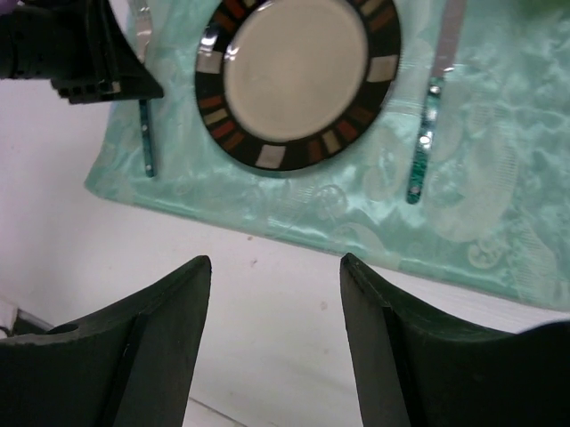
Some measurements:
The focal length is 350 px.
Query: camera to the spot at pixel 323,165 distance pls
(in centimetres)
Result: 35.7
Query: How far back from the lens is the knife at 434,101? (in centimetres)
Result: 31.7
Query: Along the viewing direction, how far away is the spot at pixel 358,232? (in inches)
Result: 13.4
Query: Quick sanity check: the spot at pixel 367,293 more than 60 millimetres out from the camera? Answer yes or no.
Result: yes
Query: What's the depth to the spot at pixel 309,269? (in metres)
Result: 0.365
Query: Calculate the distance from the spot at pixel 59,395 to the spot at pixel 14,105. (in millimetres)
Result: 674
